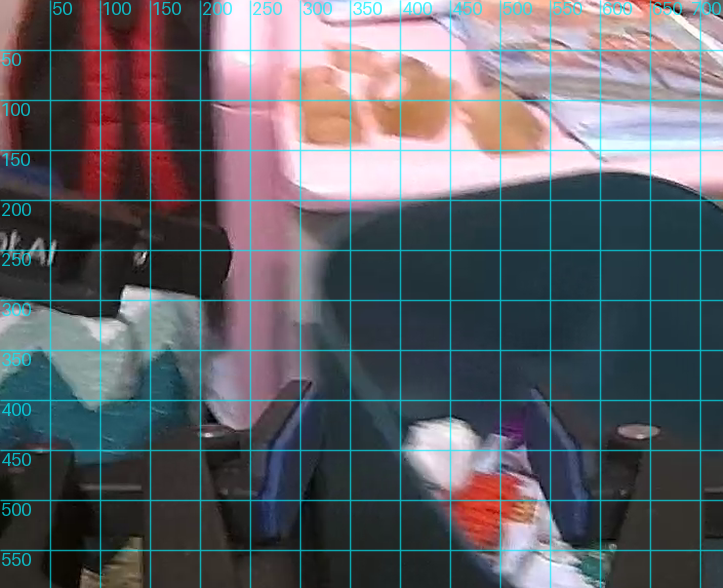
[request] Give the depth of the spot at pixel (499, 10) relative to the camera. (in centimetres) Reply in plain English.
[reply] The scene depth at the spot at pixel (499, 10) is 57.1 cm.
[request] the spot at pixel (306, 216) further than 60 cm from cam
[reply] nope
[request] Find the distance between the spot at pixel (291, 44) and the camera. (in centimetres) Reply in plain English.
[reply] The distance between the lens and the spot at pixel (291, 44) is 53.1 cm.
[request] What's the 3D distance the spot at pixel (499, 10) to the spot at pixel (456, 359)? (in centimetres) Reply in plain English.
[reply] The actual distance between the spot at pixel (499, 10) and the spot at pixel (456, 359) is close to 30.5 cm.
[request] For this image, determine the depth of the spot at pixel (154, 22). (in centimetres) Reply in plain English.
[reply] From the lens, the spot at pixel (154, 22) is about 79.8 cm away.
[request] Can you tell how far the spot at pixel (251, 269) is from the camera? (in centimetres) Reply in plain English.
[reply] The z-distance from the camera to the spot at pixel (251, 269) is 48.4 cm.
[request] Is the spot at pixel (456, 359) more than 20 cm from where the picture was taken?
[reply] yep
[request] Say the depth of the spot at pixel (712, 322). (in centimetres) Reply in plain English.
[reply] The spot at pixel (712, 322) lies at roughly 38.3 cm from the camera.
